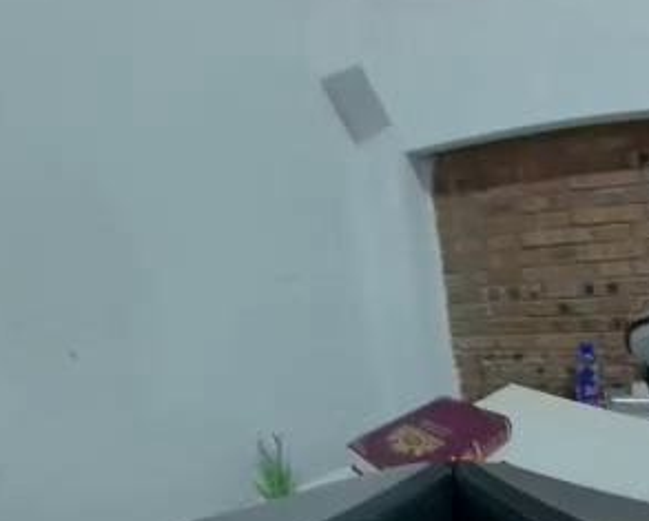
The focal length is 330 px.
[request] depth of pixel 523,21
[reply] Approximately 89.1 cm
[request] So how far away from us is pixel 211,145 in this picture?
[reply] Approximately 82.0 cm
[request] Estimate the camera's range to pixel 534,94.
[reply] Approximately 89.8 cm
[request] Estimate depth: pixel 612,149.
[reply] Approximately 86.4 cm
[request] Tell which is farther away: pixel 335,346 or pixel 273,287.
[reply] Pixel 335,346
